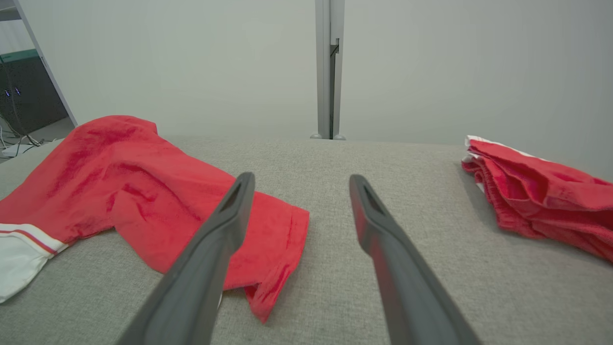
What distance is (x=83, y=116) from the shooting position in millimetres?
896

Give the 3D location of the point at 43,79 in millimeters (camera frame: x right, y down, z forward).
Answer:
(-1664, -589, 1413)

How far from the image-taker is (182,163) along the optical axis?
286 millimetres

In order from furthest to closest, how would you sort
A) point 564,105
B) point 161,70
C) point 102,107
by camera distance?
point 102,107, point 161,70, point 564,105

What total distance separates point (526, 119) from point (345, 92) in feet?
1.534

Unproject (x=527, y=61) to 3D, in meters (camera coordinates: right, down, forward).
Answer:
(0.512, -0.257, 0.533)

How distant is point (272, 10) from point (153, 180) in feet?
1.739

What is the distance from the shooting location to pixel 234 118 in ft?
2.502

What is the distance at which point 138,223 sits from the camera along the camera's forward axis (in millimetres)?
219

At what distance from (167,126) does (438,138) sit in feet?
2.859

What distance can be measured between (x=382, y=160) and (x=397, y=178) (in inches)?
2.07

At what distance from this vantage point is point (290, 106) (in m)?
0.705

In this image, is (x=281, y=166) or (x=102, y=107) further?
(x=102, y=107)

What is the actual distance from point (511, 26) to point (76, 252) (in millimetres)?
831

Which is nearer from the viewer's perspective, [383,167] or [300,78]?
[383,167]

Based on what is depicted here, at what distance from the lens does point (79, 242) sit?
22.9cm

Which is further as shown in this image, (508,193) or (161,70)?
(161,70)

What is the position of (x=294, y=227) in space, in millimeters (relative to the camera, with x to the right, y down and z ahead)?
(-10, 47, 208)

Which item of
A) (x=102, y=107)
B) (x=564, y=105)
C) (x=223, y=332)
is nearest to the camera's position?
(x=223, y=332)

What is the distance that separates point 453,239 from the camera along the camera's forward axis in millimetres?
219

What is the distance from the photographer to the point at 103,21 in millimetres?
674

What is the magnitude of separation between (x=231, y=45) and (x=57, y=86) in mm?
741

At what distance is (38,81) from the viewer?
140.3 cm
